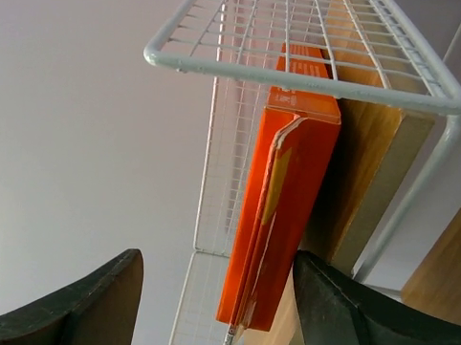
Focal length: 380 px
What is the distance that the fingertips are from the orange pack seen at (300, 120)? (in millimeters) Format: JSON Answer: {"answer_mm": 65}
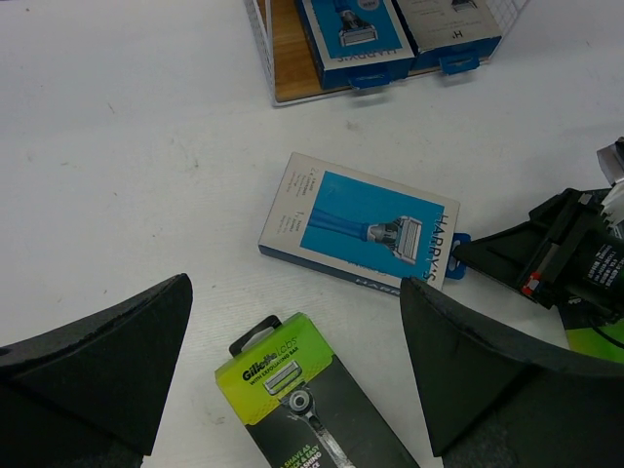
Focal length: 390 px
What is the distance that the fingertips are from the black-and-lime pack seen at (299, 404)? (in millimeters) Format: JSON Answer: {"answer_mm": 214}
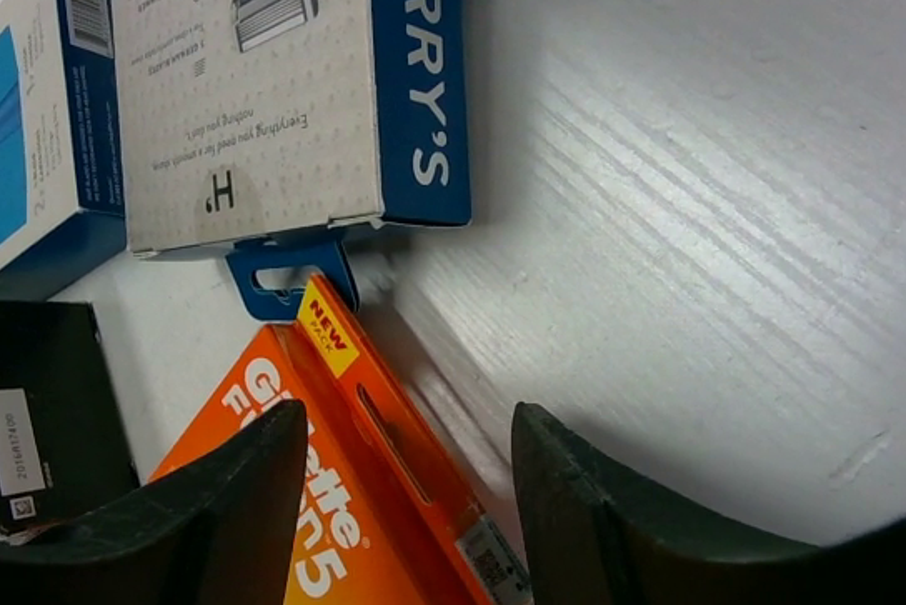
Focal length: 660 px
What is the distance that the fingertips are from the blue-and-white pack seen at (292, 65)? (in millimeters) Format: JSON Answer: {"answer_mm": 83}
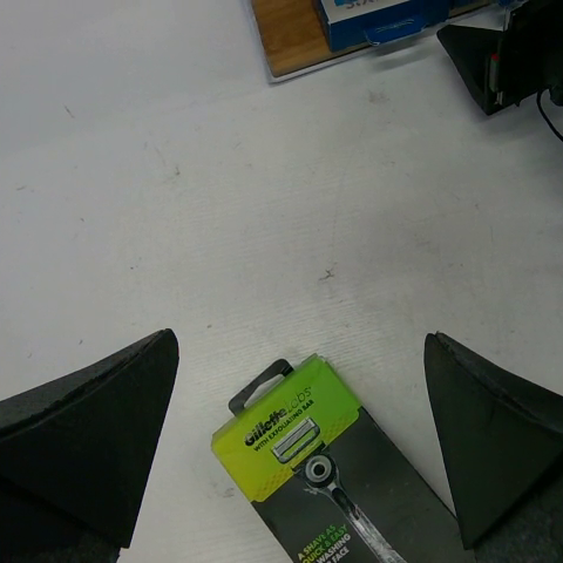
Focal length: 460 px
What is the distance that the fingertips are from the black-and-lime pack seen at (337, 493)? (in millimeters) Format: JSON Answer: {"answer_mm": 187}
